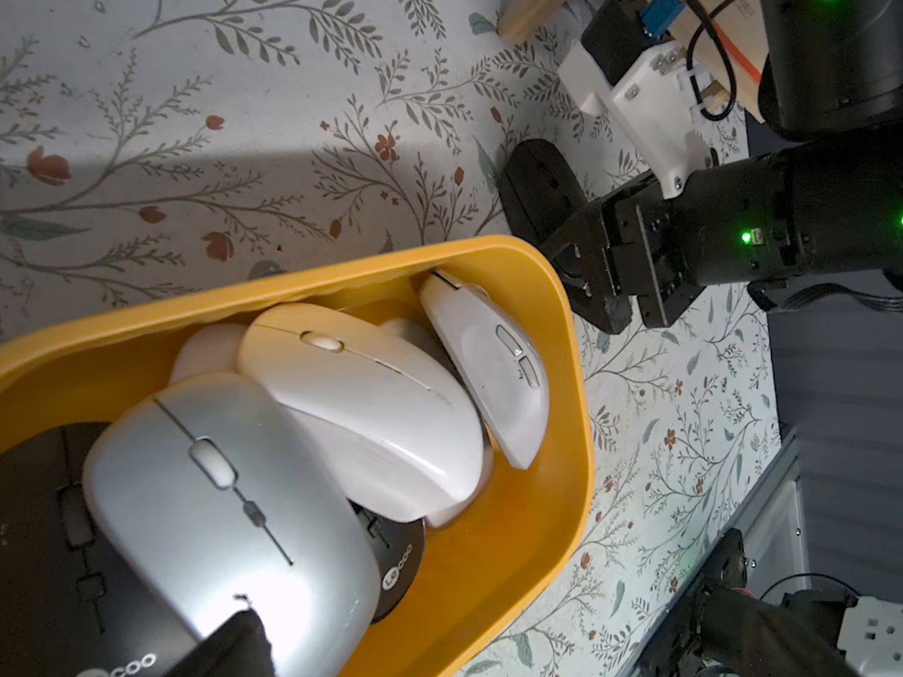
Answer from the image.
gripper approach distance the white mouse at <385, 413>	9.1 cm
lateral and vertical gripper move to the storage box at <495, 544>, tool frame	left by 0.3 cm; down by 12.6 cm
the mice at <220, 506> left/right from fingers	left by 8.1 cm
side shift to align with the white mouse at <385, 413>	left by 4.2 cm
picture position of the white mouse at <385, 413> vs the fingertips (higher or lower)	higher
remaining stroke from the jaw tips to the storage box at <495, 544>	13.8 cm
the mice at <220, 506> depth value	14.5 cm
